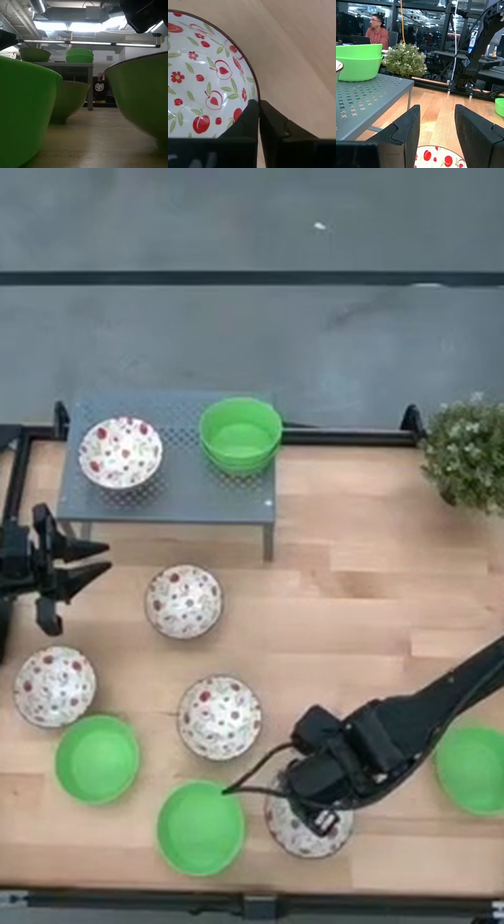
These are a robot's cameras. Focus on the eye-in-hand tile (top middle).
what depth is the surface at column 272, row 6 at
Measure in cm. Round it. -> 13 centimetres.
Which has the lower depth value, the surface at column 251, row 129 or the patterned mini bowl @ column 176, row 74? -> The surface at column 251, row 129.
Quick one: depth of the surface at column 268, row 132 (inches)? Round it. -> 3 inches.
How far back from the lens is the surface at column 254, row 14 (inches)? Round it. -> 5 inches.
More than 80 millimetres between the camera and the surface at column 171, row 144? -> No.
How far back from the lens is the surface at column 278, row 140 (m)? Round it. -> 0.07 metres.
